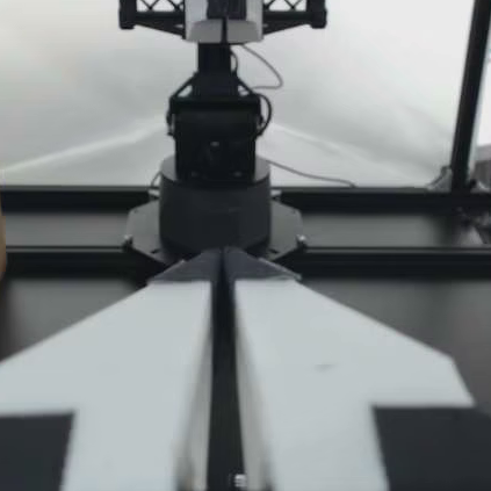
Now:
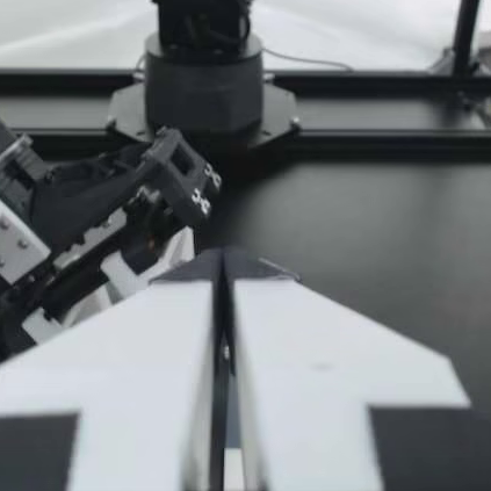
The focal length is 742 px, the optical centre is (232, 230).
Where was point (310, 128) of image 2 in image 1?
[316, 245]
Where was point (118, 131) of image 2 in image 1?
[134, 249]
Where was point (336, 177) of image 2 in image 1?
[341, 294]
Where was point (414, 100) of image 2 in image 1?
[415, 216]
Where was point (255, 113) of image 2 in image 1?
[264, 232]
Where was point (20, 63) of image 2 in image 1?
[40, 179]
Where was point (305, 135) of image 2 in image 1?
[311, 252]
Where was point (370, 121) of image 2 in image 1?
[373, 237]
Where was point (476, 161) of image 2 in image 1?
[475, 278]
